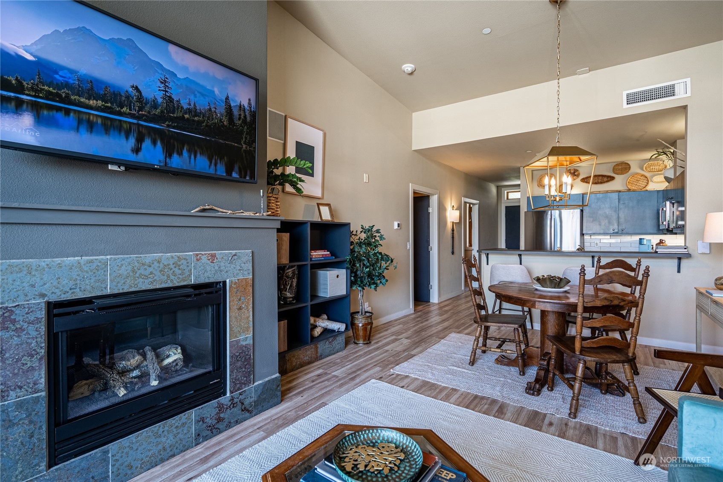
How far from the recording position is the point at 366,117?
455cm

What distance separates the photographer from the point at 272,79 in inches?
128

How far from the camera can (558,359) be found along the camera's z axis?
2850 millimetres

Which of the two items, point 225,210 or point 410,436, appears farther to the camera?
point 225,210

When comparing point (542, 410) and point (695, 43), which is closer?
point (542, 410)

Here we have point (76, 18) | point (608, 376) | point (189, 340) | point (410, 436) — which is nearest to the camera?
point (410, 436)

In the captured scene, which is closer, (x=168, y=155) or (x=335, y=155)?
(x=168, y=155)

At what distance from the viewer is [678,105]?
12.1ft

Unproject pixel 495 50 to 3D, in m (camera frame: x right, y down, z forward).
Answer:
(1.44, -2.05, 3.76)

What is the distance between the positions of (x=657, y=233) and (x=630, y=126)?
2.75 meters

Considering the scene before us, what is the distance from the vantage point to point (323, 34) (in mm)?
3670

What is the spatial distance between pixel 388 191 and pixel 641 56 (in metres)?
3.20

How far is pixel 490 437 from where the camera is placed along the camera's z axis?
2.06 m

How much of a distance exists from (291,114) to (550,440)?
3.35 meters

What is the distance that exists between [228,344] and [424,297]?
4.72 metres

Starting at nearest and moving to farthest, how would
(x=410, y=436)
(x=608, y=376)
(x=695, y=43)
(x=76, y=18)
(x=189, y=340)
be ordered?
(x=410, y=436) → (x=76, y=18) → (x=189, y=340) → (x=608, y=376) → (x=695, y=43)

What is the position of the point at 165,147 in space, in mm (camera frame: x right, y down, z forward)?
(-1056, -502, 1886)

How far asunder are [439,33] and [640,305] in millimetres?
2948

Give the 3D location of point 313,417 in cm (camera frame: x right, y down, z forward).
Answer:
(-31, 115, 227)

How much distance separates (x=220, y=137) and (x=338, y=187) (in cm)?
202

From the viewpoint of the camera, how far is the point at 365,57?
404 cm

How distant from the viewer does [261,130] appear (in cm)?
241

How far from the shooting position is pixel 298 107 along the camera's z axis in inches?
140
